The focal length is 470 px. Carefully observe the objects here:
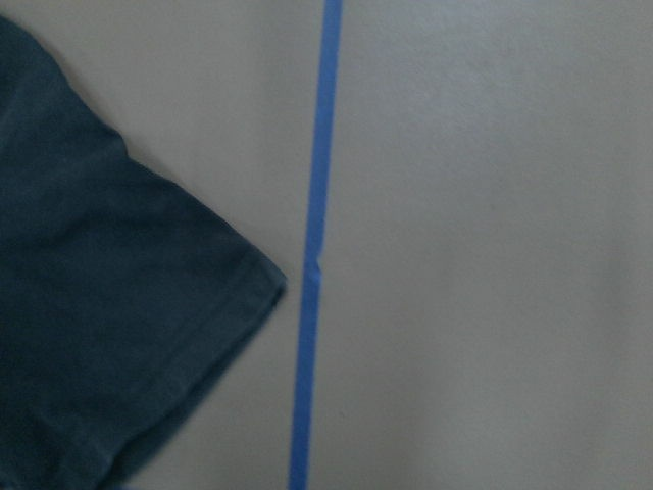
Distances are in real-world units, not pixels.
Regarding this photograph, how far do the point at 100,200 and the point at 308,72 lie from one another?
134mm

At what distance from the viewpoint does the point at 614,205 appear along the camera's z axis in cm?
23.4

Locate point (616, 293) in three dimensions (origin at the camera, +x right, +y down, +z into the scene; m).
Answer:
(0.142, 0.025, 0.231)

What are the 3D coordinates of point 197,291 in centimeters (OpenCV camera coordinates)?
(-7.1, 2.6, 25.6)

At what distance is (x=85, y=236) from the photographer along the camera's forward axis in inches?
10.30

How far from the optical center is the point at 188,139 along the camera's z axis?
0.864 feet

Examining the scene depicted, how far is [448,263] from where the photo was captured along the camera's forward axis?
242mm

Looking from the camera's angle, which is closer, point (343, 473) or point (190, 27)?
point (343, 473)

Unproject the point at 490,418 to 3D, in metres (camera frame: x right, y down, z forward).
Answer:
(0.081, 0.087, 0.235)

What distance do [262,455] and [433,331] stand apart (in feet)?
0.362

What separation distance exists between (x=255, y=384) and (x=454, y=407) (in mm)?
103

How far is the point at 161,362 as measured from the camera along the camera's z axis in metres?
0.255

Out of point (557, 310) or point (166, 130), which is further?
point (166, 130)

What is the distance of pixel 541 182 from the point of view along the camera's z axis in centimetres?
23.9

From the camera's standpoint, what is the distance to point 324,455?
0.243 m

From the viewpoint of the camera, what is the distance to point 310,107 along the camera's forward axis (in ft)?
0.839

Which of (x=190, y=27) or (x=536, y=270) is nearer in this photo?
(x=536, y=270)

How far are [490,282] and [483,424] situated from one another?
0.232ft

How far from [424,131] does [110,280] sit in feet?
0.621

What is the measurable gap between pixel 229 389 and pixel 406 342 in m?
0.097

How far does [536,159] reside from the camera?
0.788 feet
